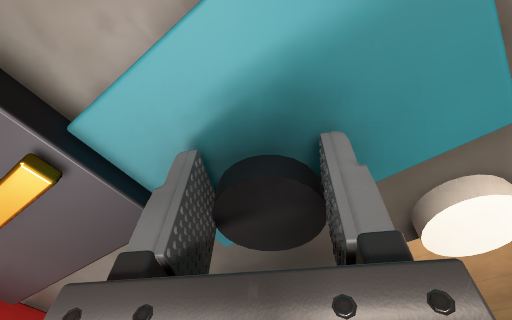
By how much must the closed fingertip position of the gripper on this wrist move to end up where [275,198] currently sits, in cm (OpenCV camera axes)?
(0.4, 1.0, -1.0)

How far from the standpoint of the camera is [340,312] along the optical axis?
56 mm

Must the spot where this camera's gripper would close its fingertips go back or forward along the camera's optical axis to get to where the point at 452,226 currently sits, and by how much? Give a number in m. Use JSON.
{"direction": "forward", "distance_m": 0.018}

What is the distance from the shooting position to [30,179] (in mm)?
122

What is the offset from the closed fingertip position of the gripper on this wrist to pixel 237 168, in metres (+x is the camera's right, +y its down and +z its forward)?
(-0.012, -0.003, -0.008)

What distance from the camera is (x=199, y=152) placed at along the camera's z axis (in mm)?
132

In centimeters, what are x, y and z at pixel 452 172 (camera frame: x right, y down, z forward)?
(9.9, 0.6, 14.4)

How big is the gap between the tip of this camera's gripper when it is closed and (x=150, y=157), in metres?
0.054

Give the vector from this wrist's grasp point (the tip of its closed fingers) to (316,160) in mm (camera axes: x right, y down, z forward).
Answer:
(24, -6, 1)

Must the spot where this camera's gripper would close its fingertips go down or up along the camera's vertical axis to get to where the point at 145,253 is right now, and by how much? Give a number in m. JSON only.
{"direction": "down", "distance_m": 0.021}

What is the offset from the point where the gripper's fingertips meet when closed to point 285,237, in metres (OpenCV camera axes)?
(0.010, 0.031, 0.007)

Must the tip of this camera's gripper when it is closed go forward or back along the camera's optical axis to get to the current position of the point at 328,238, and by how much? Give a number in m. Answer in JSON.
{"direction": "forward", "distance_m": 0.052}

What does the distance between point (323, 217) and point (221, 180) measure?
0.160 feet

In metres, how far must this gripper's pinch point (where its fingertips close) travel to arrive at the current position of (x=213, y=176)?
0.027

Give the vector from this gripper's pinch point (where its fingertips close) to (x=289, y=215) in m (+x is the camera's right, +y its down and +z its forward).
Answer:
(0.011, 0.018, -0.004)

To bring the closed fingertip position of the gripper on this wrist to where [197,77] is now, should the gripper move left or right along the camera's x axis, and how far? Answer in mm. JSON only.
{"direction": "left", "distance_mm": 26}

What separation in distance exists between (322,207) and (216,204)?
0.151ft

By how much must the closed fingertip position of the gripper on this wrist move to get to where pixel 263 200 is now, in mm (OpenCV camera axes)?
(-1, 11, -9)

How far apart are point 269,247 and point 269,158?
0.050m

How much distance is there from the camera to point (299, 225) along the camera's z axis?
132 mm
